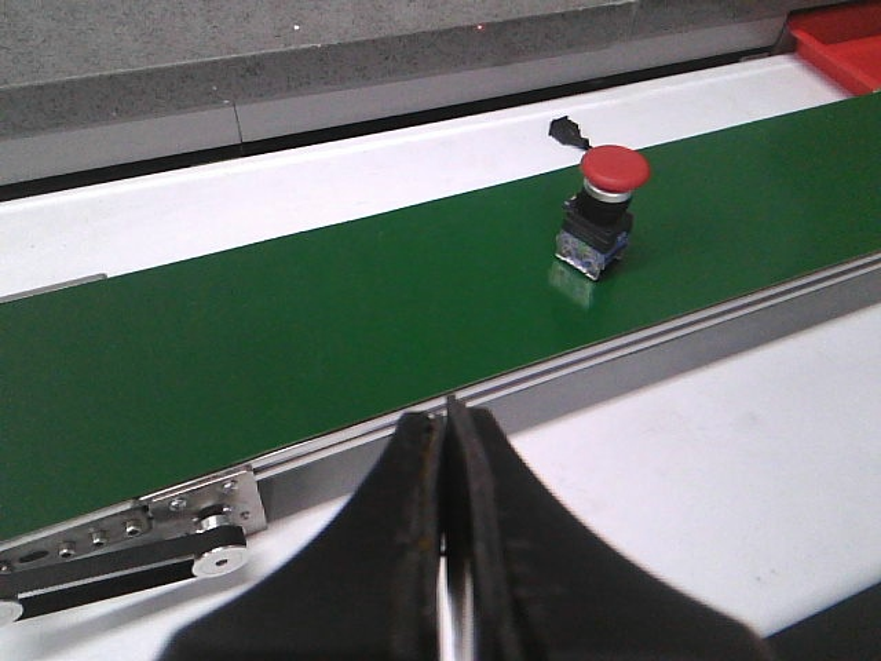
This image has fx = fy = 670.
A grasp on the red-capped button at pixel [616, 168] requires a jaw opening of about 4 cm.
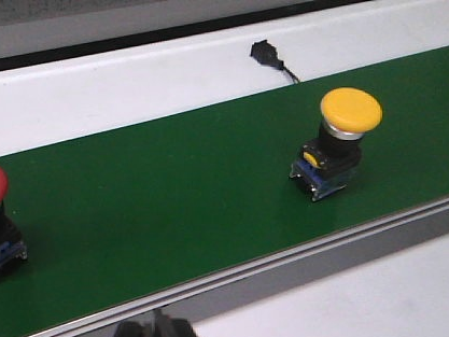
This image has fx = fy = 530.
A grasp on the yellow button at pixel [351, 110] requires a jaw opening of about 4 cm.
